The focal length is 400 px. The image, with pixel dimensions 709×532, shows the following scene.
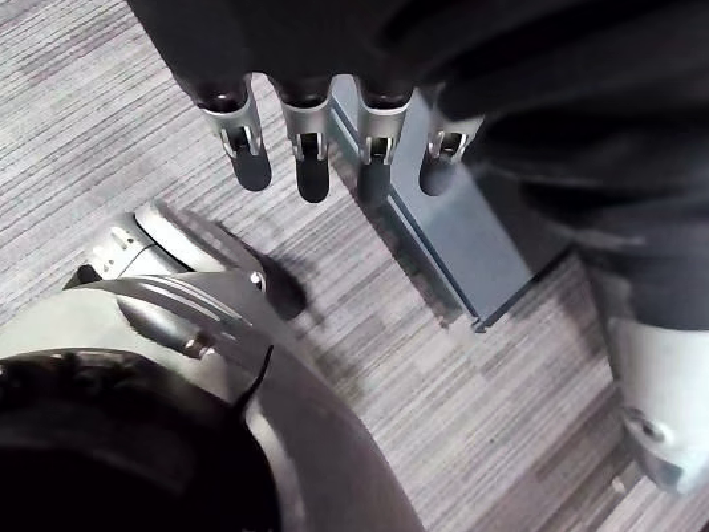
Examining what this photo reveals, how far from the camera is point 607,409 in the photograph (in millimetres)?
747

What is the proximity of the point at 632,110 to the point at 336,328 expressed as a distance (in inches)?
22.70

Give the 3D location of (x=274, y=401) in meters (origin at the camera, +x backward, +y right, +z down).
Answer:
(-0.145, -0.029, 0.050)

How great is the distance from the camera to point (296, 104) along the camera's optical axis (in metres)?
0.128

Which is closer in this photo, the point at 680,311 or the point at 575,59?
the point at 575,59

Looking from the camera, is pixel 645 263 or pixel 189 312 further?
pixel 189 312

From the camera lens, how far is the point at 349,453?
151mm

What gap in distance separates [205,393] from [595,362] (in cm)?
79.8

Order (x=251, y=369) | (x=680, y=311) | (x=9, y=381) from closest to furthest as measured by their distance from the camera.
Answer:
1. (x=680, y=311)
2. (x=9, y=381)
3. (x=251, y=369)

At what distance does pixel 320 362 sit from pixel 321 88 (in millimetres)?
527

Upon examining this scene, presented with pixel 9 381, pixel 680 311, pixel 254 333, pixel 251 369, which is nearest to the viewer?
pixel 680 311

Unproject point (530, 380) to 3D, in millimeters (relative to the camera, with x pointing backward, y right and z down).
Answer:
(-704, 313, 203)

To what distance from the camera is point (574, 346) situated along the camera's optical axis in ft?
2.392

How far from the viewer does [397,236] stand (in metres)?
0.645

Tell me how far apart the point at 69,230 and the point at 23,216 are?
0.052 metres

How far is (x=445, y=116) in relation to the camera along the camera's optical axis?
0.080 m

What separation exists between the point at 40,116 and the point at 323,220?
377mm

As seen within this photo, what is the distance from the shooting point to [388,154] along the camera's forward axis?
0.152 m

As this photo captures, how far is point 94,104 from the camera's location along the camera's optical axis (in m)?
0.540

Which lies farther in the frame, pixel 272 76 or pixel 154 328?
pixel 154 328

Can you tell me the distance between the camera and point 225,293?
0.722 feet

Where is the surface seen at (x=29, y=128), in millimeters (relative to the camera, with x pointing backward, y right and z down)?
(-519, -403, -170)

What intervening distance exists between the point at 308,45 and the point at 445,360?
0.638m
